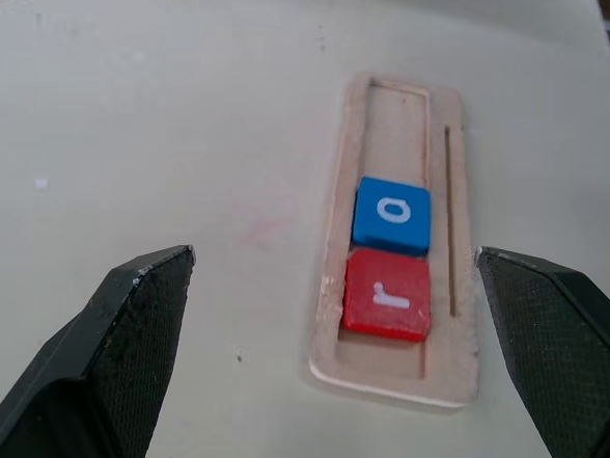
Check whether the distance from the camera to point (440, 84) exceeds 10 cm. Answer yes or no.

yes

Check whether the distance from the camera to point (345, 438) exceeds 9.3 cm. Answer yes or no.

yes

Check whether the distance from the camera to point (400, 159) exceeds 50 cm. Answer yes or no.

no

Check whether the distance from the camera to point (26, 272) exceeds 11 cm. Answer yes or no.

yes

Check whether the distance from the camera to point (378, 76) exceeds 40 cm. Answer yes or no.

no

